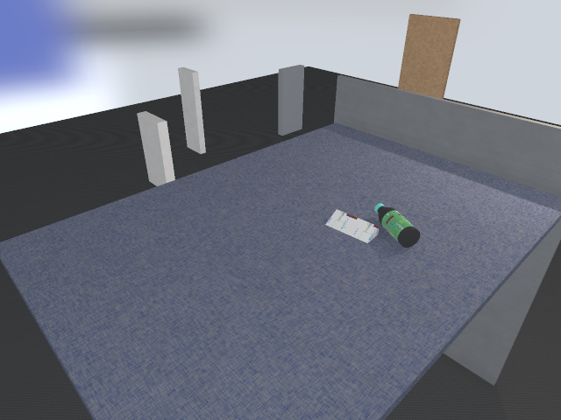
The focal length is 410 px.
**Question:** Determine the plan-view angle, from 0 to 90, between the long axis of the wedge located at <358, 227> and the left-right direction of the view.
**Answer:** 40 deg.

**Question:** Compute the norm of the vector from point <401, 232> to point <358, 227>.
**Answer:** 4.9 in.

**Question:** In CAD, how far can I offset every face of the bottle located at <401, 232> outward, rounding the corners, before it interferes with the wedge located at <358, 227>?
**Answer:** 0.7 in.

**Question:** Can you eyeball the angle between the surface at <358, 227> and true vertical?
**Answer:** 64 deg.

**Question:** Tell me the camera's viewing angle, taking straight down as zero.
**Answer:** 58 deg.

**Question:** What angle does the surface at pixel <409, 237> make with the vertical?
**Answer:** 0 deg.

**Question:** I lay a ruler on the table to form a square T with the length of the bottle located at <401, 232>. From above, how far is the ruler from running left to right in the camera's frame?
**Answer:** 19 deg.

